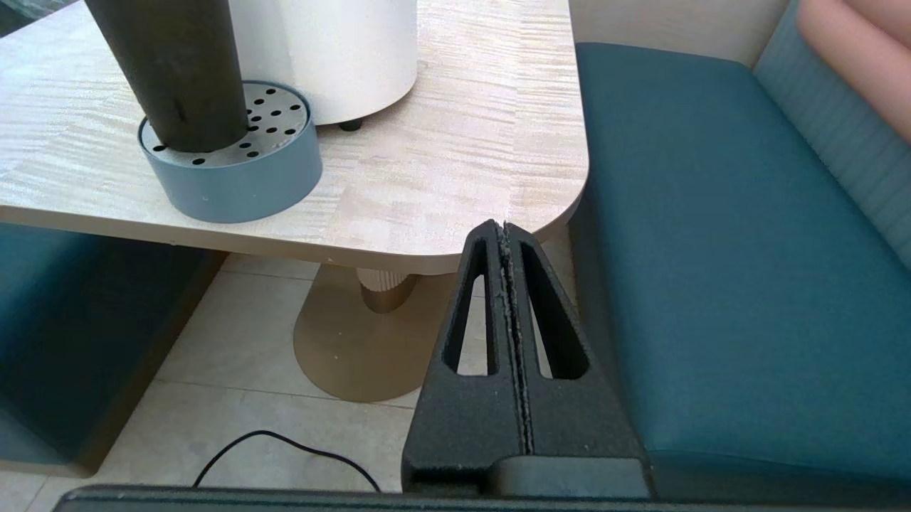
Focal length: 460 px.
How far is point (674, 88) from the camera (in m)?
1.149
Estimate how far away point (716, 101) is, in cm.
111.2
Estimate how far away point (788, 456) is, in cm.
55.6
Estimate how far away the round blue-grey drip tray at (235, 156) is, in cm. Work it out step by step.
Physical size ≈ 11.3 cm
Opposite edges: (162, 184), (315, 127)
Apparent size = √((315 − 162)² + (184 − 127)²) = 163 px
Depth = focal length × physical size / apparent size = 460 × 11.3 / 163 = 31.9 cm
